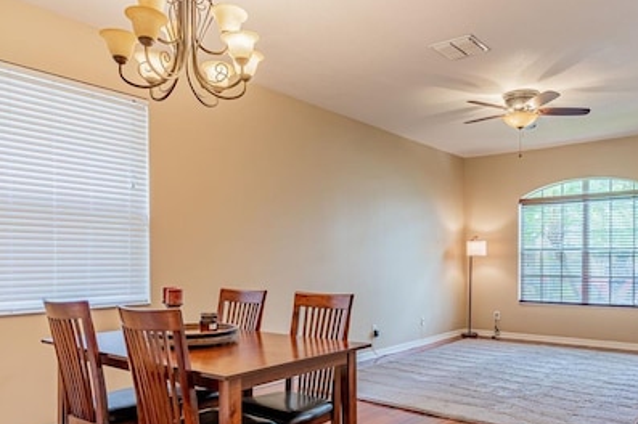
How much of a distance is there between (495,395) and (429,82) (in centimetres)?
280

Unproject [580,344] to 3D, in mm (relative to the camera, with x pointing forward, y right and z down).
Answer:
(6548, 3568, 1796)

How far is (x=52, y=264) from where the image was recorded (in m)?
3.51

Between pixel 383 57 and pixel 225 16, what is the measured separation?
186cm

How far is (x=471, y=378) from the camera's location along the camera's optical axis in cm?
481

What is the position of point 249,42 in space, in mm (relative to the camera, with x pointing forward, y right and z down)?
(2544, -309, -782)

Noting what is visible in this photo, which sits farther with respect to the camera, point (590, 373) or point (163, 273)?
point (590, 373)

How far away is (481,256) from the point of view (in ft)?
25.1

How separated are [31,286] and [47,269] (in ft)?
0.47

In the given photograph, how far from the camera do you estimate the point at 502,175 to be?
7.58m

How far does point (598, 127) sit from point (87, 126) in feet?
17.7

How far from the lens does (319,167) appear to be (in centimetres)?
549

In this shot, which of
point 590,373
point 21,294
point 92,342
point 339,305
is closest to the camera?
point 92,342

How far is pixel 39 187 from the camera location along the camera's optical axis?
3509 mm

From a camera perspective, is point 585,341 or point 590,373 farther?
point 585,341

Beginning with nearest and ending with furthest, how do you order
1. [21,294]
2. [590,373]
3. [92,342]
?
[92,342]
[21,294]
[590,373]

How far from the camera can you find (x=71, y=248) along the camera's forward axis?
361 centimetres

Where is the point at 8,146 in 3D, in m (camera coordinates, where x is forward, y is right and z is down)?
(3.42, -1.87, -0.38)

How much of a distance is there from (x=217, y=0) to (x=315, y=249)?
8.85 feet

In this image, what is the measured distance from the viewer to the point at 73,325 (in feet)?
7.83

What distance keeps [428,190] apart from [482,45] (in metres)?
3.48

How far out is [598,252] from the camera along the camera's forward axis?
6641 millimetres

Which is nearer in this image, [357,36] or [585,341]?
[357,36]
